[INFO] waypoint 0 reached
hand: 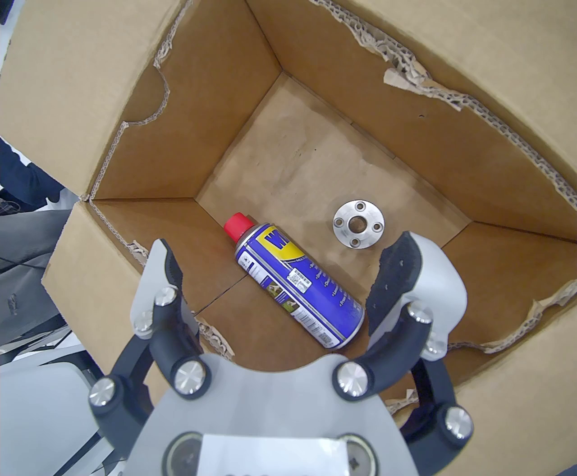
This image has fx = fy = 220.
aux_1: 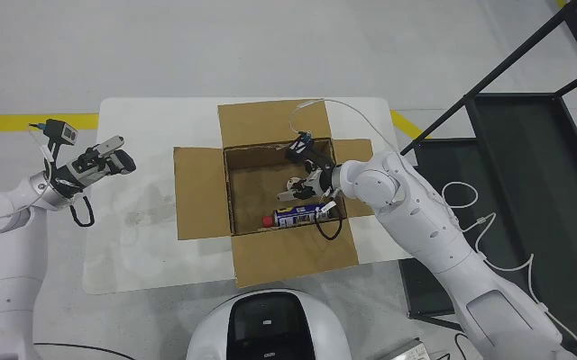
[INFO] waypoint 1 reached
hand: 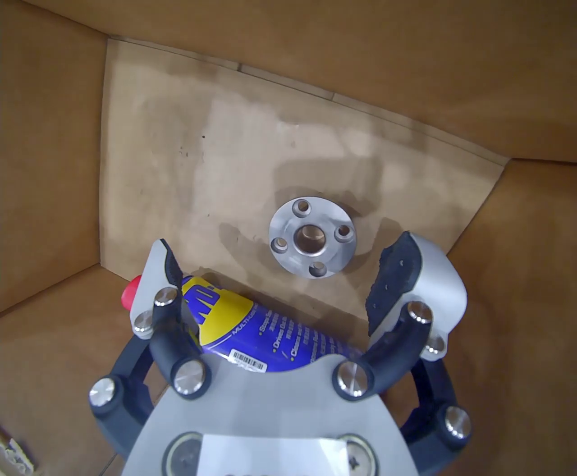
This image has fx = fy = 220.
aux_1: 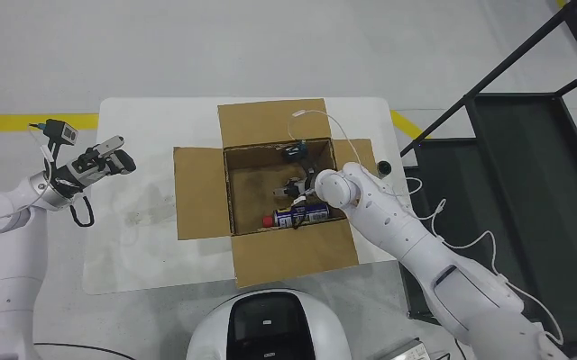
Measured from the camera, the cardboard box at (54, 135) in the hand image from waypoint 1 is 14.6 cm away.
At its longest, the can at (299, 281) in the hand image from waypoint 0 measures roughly 19.8 cm.
